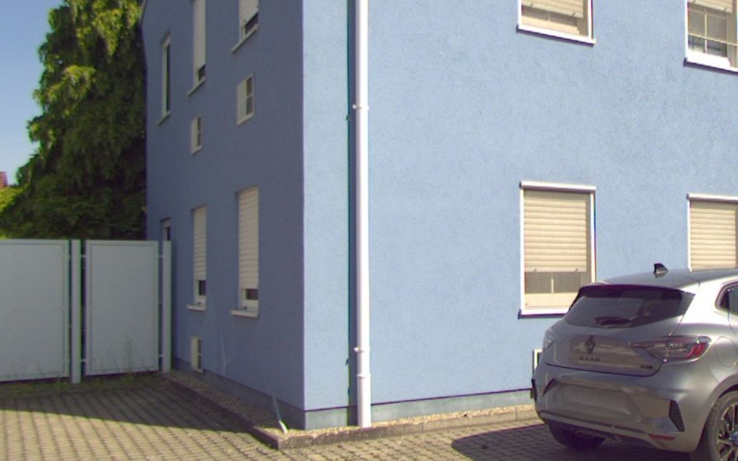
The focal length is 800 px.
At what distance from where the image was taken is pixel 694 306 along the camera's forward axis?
511 centimetres

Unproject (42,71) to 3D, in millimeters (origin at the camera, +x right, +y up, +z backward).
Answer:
(-6122, 2892, -16627)

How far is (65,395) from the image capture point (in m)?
10.0

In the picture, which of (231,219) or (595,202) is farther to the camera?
(231,219)

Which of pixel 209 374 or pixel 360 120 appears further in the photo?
pixel 209 374

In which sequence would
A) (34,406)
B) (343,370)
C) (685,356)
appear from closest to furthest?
(685,356) → (343,370) → (34,406)

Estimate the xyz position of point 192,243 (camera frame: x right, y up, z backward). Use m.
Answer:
(-2.32, -0.17, -11.34)

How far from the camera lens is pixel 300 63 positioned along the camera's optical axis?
716 centimetres

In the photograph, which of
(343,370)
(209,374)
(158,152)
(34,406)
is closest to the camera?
(343,370)

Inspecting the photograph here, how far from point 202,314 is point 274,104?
3742 mm

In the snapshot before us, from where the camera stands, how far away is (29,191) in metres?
16.0

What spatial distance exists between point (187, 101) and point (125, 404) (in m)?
4.19

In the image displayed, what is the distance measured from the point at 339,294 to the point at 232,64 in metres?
3.40

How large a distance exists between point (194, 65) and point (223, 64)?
6.31 feet

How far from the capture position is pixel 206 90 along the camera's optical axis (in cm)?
1046

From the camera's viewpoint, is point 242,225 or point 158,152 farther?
point 158,152

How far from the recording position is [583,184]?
818 centimetres

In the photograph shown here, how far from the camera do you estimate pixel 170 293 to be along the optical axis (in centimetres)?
1209

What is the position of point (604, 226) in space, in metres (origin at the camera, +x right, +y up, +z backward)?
(2.50, 0.04, -8.30)

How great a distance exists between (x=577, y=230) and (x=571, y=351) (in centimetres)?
277

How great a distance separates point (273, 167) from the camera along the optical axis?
784 cm

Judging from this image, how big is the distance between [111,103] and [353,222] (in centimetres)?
918

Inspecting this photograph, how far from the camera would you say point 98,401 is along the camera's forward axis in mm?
9350
